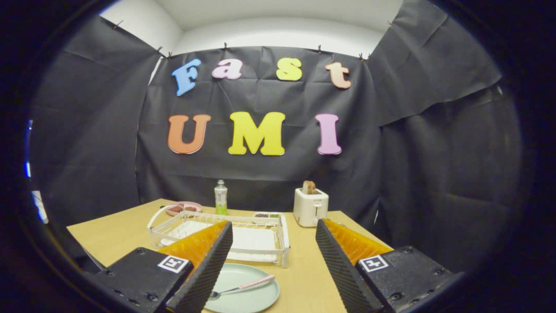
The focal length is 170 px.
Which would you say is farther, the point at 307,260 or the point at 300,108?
the point at 300,108

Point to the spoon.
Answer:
(243, 287)

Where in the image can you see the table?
(302,283)

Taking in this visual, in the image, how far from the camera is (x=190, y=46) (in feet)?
3.555

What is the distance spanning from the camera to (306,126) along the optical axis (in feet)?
3.373

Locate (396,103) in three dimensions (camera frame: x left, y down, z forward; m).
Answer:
(-0.744, -0.382, 0.802)

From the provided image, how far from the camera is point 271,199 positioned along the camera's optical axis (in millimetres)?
982

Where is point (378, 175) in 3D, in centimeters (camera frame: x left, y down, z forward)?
(-71.2, 15.2, 102.1)

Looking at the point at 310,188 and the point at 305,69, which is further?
the point at 305,69

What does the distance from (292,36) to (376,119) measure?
3.591ft

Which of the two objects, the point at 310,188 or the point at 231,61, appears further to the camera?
the point at 231,61

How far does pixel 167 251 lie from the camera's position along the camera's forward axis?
69 mm

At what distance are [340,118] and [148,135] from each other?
4.424 feet

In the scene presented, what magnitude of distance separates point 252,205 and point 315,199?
0.464 metres

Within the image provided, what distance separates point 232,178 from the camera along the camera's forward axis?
3.203 feet

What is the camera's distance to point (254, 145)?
1001 mm

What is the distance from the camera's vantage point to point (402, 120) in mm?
777

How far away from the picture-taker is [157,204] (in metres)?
0.764

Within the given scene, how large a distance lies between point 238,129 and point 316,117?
1.646 feet

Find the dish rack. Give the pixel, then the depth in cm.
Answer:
(251,234), 55.0 cm
